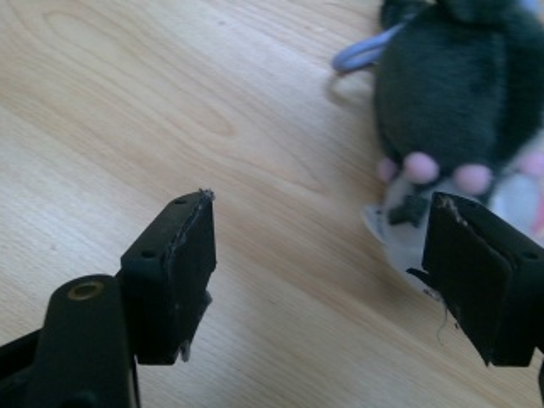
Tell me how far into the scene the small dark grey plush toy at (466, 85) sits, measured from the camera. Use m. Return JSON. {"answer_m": 0.098}
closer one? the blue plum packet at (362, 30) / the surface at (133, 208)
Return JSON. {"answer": null}
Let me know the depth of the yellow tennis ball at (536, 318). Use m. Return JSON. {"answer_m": null}
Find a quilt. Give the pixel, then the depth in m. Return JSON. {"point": null, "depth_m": null}
